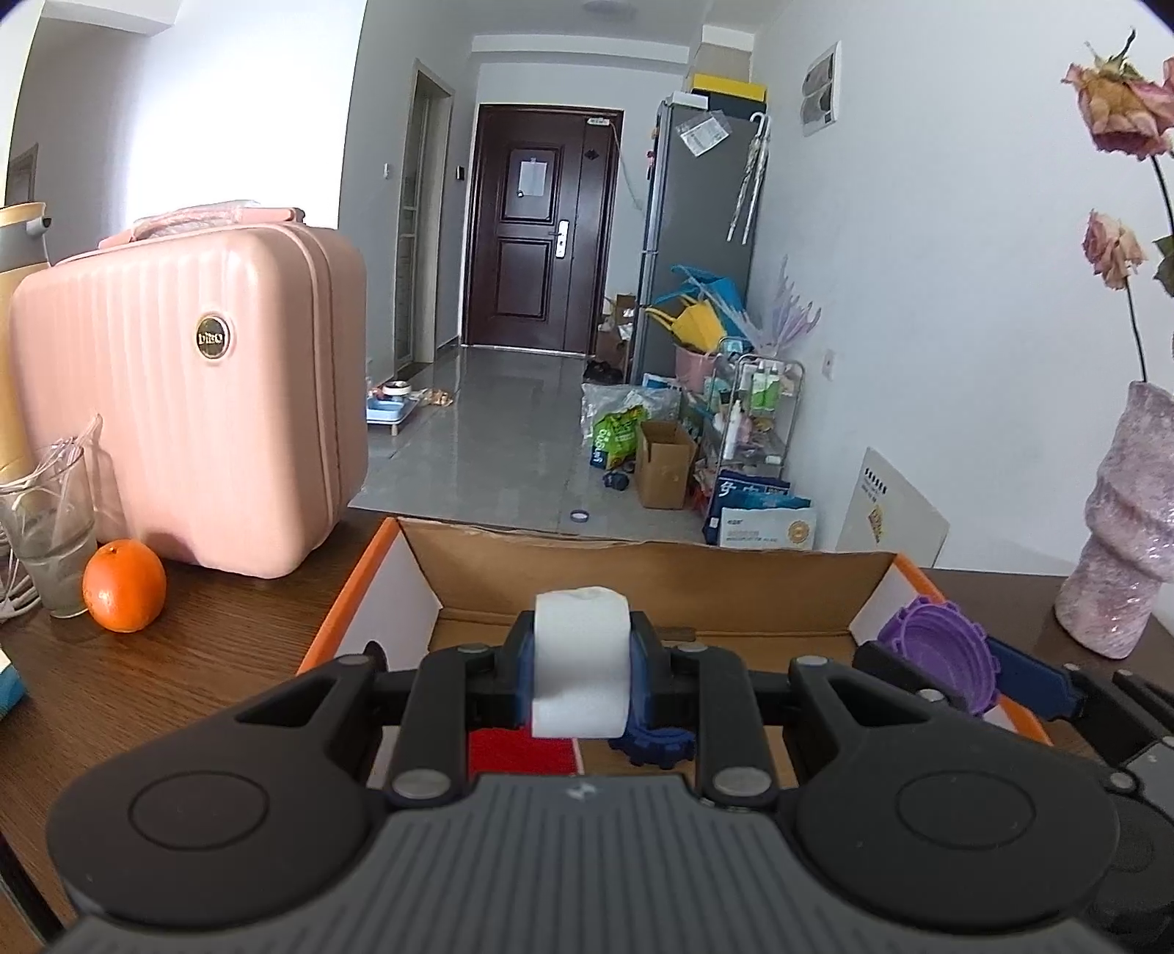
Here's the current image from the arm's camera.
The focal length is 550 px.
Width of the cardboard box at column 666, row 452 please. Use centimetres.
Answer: 22.4
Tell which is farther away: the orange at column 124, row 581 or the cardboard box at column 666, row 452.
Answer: cardboard box
